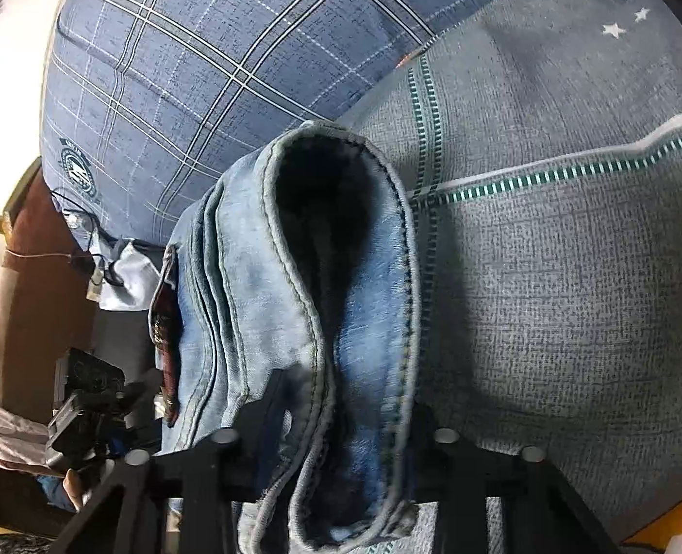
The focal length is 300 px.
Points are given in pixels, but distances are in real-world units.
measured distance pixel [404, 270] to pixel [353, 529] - 0.094 m
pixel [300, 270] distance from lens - 0.117 m
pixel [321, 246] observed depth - 0.127 m
